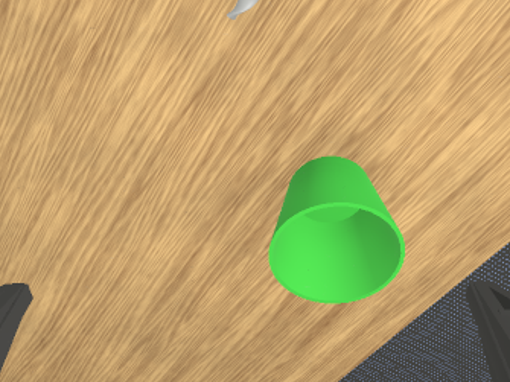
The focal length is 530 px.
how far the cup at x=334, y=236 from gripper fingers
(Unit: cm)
31.3cm.
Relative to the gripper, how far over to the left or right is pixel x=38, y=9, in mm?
Left 151mm.
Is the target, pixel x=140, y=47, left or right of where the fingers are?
Left.
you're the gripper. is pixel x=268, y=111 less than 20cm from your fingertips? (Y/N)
N.
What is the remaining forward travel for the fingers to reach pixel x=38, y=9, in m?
0.260m.
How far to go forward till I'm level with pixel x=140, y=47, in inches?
10.3in.
